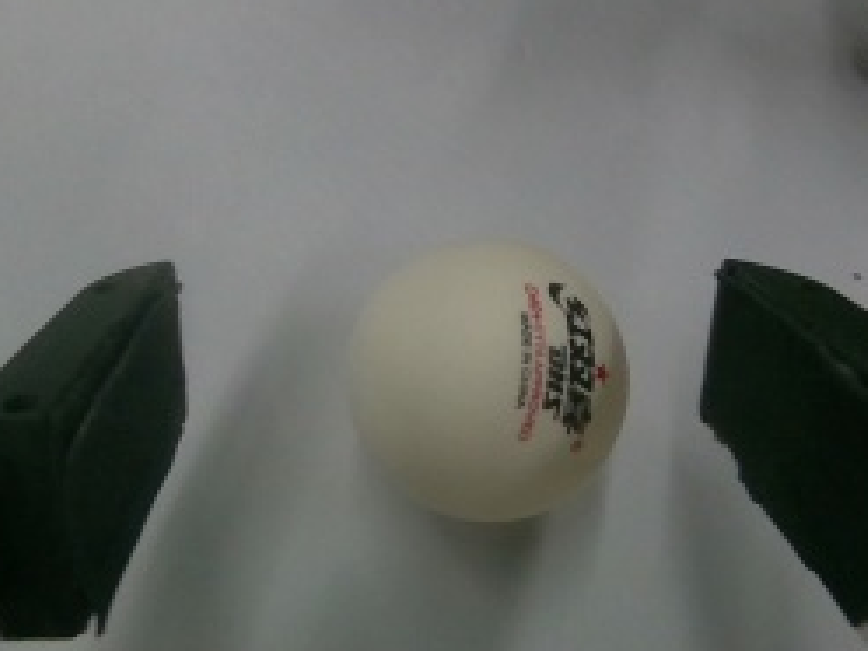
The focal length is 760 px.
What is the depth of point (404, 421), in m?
0.099
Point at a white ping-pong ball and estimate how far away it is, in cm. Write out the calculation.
Pixel: (488, 379)
Edge pixels: (351, 381), (628, 381)
Size in the image = 628 - 351 = 277 px
Actual size ≈ 3.7 cm
Distance from the camera = focal length * actual size / size in the image = 760 * 3.7 / 277 = 10.2 cm
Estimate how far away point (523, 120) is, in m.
0.177
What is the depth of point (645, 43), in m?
0.200
